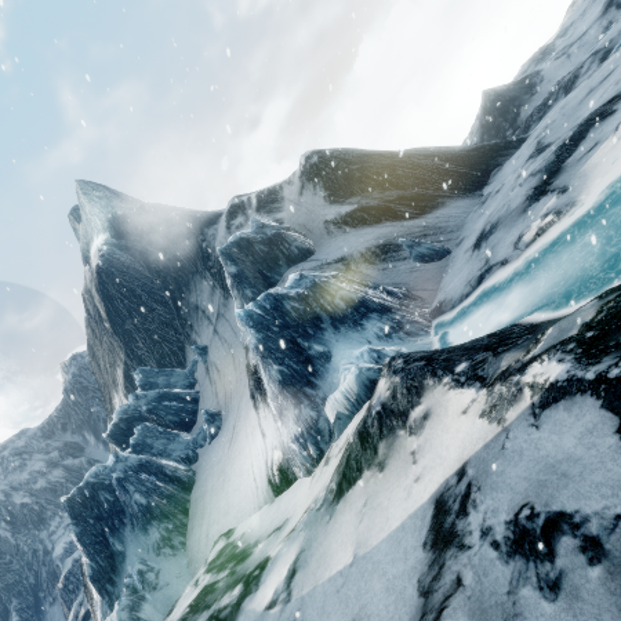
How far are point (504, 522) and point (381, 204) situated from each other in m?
22.7

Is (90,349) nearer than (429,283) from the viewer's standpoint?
No

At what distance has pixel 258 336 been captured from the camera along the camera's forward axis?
707 inches

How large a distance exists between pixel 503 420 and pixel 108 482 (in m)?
23.7

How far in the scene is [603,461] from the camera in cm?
344

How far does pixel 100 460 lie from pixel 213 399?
46198 mm

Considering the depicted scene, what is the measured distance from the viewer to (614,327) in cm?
463

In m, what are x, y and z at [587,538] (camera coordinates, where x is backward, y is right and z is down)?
(-3.14, 2.05, 1.70)

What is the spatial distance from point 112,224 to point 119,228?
1.57 m

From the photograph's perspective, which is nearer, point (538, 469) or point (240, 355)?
point (538, 469)

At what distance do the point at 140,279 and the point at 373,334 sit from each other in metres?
32.0

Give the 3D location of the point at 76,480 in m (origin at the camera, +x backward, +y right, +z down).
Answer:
(-59.74, -32.49, 23.78)

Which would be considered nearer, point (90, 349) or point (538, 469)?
point (538, 469)

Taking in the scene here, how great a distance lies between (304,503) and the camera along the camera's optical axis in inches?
459

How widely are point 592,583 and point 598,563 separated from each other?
0.14 metres

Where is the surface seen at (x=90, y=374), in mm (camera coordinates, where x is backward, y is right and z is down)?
(-70277, -35261, 10479)

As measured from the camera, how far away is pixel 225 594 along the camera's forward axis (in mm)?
10361

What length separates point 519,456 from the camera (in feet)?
14.5

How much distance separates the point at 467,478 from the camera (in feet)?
16.9

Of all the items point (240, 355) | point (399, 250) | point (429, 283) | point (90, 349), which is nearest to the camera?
point (429, 283)

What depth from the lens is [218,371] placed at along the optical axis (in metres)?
29.9

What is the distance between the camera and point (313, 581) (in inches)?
293

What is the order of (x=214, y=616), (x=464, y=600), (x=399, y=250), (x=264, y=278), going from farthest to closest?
1. (x=264, y=278)
2. (x=399, y=250)
3. (x=214, y=616)
4. (x=464, y=600)
